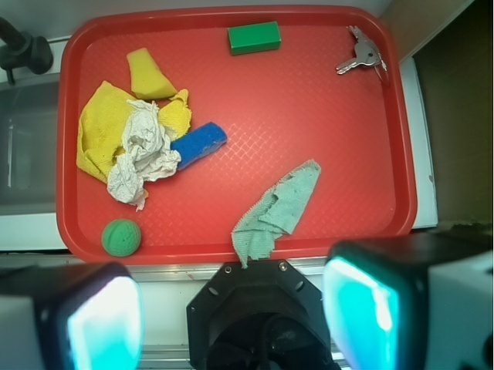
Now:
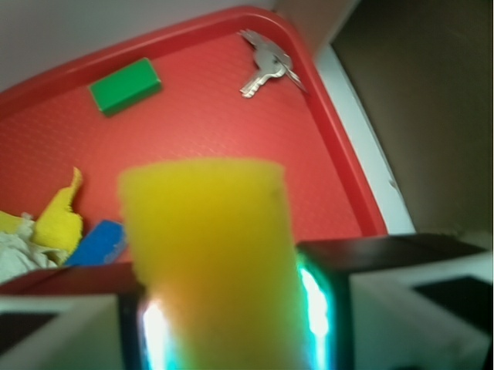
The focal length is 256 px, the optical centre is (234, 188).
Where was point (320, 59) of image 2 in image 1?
[403, 66]
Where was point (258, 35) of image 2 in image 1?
[361, 33]
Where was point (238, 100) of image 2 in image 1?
[332, 74]
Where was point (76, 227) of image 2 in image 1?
[187, 119]
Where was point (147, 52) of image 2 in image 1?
[276, 18]
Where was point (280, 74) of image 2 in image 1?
[371, 65]
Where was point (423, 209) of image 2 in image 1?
[450, 203]
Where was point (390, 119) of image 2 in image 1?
[445, 125]
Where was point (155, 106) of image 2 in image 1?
[269, 59]
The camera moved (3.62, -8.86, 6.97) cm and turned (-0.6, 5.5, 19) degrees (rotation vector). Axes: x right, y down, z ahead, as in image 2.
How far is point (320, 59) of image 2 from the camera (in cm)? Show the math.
Match in image 1: (403, 66)
Lens distortion: too large to triangulate
Depth ≈ 27.4 cm
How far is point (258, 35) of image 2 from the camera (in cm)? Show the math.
Match in image 1: (361, 33)
Lens distortion: too large to triangulate
Depth ≈ 26.3 cm
